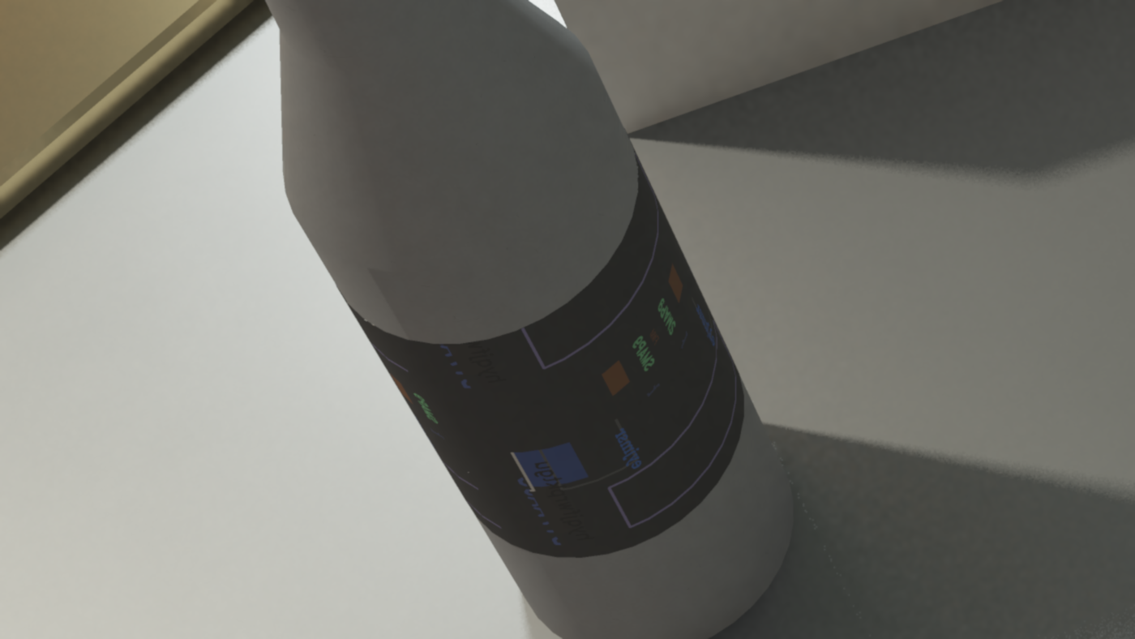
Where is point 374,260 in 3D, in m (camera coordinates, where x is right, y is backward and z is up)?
(-0.034, -0.643, 0.010)

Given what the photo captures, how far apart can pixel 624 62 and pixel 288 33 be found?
20.0 cm

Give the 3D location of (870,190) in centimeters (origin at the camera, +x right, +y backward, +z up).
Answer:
(6.5, -79.8, 2.8)

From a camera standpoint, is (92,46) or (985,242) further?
(92,46)

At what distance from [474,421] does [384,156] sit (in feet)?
0.236

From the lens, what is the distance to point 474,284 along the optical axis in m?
0.644

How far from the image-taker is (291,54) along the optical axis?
626 mm

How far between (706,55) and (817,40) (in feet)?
0.082

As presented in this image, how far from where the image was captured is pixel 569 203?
0.643m

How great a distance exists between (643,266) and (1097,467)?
0.404 feet

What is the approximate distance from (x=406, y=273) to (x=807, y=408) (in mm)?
152

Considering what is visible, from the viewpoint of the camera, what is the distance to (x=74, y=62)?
2.871 ft

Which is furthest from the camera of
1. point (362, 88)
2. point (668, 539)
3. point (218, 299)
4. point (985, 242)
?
point (218, 299)

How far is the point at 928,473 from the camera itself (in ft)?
2.468

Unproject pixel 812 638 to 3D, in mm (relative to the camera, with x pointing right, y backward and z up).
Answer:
(49, -738, -64)

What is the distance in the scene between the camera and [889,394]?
76.6 cm

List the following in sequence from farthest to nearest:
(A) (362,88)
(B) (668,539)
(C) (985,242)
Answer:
(C) (985,242)
(B) (668,539)
(A) (362,88)

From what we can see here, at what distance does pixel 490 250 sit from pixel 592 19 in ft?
0.550

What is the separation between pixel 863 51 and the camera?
0.821 m

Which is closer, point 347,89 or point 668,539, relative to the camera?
point 347,89

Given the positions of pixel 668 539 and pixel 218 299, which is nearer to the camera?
pixel 668 539

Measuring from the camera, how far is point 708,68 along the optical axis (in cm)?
81.6

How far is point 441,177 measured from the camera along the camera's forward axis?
2.065ft
